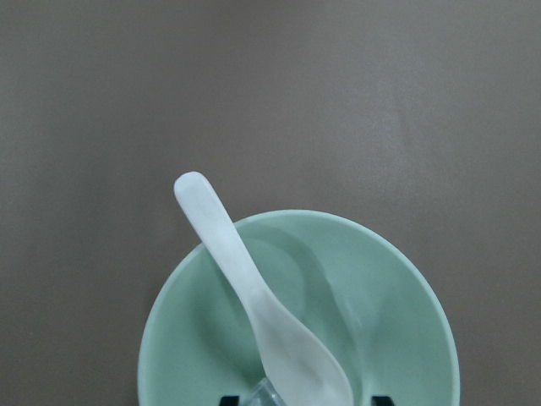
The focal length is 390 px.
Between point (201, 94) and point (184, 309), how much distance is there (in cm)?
16.7

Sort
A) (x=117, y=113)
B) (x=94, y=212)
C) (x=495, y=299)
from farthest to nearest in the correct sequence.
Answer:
(x=117, y=113)
(x=94, y=212)
(x=495, y=299)

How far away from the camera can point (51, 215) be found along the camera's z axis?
0.839 ft

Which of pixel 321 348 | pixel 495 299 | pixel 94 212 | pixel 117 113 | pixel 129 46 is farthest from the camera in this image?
pixel 129 46

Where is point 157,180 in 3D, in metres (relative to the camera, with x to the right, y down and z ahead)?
(-0.077, -0.014, 0.264)

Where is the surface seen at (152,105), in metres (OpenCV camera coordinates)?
(-0.088, -0.071, 0.288)

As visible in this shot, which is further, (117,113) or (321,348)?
(117,113)

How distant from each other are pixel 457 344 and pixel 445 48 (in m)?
0.218

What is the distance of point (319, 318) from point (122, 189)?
0.152 meters

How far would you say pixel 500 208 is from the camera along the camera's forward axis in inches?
9.85

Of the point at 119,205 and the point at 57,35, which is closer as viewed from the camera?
the point at 119,205

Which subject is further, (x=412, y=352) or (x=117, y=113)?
(x=117, y=113)

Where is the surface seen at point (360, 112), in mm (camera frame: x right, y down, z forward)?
(64, -64, 281)

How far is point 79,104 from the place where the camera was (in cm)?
29.0

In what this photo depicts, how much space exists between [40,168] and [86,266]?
8.2 centimetres

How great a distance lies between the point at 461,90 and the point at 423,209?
4.02 inches

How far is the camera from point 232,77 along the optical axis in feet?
0.972

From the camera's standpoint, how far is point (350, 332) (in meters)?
0.215

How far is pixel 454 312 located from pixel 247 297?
122 millimetres

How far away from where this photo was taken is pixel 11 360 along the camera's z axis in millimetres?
221

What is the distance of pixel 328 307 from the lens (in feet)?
0.720

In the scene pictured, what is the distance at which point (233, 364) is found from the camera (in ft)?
0.679

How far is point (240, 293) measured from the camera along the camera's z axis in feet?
0.643
